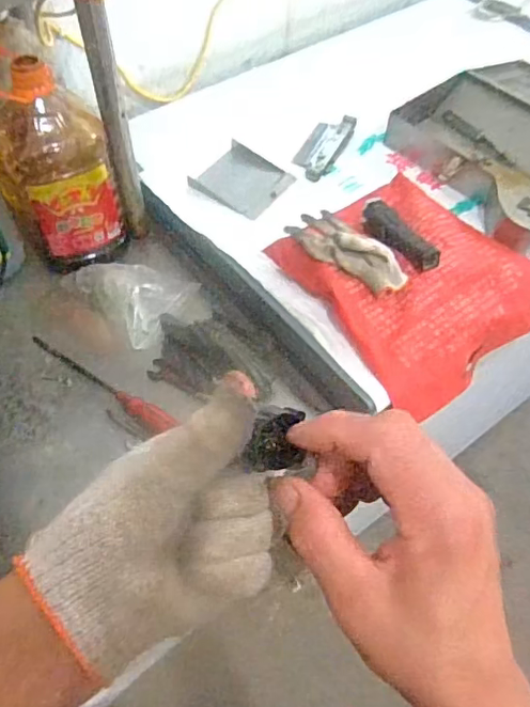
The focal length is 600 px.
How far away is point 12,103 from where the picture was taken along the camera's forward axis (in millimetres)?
793

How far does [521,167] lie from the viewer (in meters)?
1.05

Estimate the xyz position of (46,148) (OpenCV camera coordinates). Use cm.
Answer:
(-29.9, -28.0, 82.8)

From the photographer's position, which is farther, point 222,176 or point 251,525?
point 222,176

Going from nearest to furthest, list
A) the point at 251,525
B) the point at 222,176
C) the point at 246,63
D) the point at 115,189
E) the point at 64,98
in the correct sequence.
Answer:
the point at 251,525
the point at 64,98
the point at 115,189
the point at 222,176
the point at 246,63

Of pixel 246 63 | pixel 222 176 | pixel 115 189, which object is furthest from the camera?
pixel 246 63

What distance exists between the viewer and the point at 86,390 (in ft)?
2.76

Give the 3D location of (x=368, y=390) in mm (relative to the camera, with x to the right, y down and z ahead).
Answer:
(137, 49, 795)

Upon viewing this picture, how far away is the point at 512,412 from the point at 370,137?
33.08 inches

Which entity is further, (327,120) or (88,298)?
(327,120)

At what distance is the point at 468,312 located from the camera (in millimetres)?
854

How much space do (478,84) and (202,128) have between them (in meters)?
0.50

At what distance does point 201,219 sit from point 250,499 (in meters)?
0.73

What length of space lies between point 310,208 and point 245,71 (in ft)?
1.64

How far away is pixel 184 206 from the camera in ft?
3.15

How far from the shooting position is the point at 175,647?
1.24 meters

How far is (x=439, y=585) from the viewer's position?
0.23 metres

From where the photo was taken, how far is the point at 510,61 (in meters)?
1.23

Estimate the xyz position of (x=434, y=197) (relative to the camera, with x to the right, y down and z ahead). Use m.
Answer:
(0.277, -0.255, 0.992)

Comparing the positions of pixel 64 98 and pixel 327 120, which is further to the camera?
pixel 327 120

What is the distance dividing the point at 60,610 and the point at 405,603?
5.57 inches

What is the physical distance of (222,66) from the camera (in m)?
1.24

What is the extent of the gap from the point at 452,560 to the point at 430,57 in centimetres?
127.5
